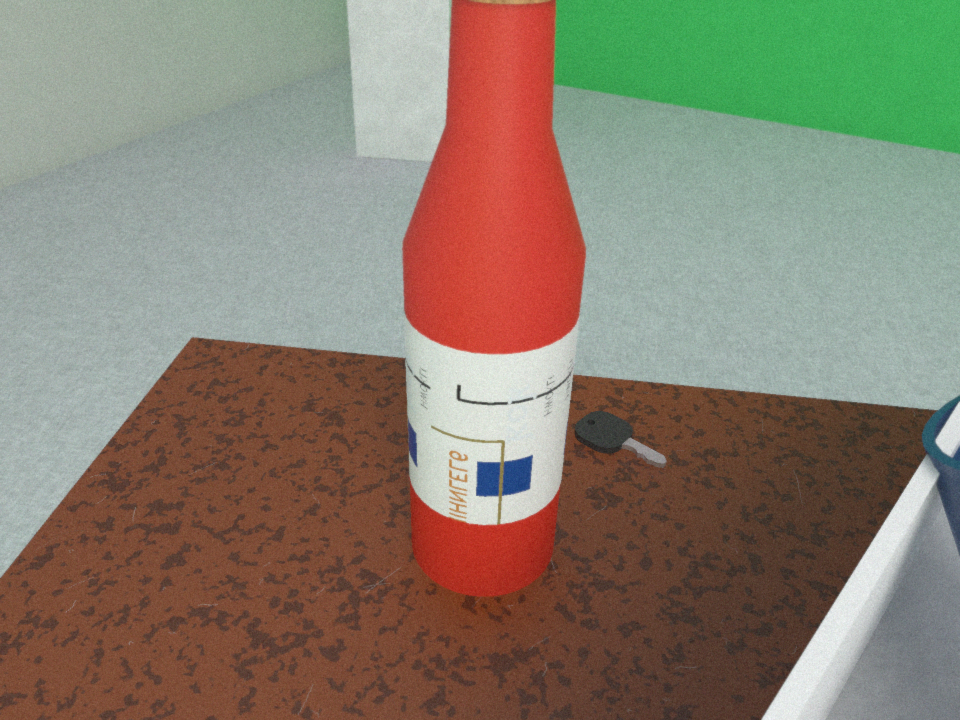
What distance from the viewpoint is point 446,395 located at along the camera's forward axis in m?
0.265

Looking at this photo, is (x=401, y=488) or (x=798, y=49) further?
(x=798, y=49)

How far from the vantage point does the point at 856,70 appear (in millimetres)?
3100

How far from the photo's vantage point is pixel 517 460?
278mm

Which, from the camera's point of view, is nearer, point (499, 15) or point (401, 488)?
point (499, 15)

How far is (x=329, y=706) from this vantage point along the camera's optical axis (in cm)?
27.6

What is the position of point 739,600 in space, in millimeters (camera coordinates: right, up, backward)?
(103, -95, -318)

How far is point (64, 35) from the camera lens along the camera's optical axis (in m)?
2.616

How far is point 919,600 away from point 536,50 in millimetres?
258

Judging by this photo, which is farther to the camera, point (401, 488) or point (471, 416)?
point (401, 488)

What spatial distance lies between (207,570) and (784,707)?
9.52 inches

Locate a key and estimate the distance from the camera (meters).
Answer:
(613, 437), 0.393 meters

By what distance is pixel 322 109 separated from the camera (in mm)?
3322

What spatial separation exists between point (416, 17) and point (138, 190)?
3.458 feet

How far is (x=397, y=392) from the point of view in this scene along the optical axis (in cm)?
42.5

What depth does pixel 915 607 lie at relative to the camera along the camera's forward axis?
0.314 metres

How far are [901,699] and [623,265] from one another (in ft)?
6.638

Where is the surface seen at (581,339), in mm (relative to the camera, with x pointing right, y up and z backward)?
(244, 49, -1932)
